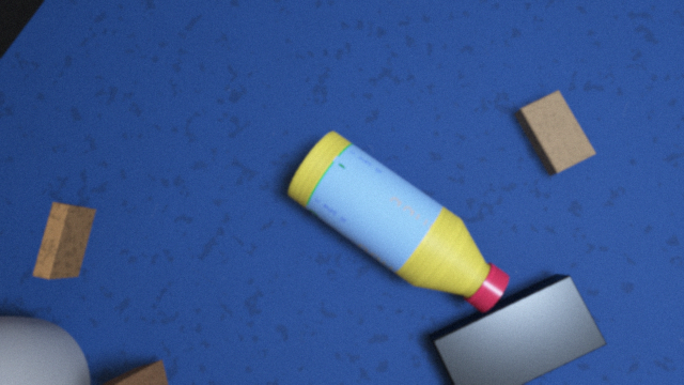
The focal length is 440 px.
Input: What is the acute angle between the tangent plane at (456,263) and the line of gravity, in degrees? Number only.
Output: 64
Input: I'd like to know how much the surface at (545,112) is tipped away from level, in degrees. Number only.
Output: 0
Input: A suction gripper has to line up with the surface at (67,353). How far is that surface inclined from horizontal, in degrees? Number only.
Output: 81
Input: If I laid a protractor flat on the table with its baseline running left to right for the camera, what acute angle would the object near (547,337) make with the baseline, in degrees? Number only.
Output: 25
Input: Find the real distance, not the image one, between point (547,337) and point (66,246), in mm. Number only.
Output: 335
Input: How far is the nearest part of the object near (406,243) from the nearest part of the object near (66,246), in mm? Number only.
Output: 153
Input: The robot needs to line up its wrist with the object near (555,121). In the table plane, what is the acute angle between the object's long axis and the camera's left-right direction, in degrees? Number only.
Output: 64
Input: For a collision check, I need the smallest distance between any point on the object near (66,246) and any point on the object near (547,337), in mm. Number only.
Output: 262
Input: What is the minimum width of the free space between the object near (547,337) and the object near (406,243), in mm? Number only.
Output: 5
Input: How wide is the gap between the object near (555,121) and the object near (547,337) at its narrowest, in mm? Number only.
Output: 70
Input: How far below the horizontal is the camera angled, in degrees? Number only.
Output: 82
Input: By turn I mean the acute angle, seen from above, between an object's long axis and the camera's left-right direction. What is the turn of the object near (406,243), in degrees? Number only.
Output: 36
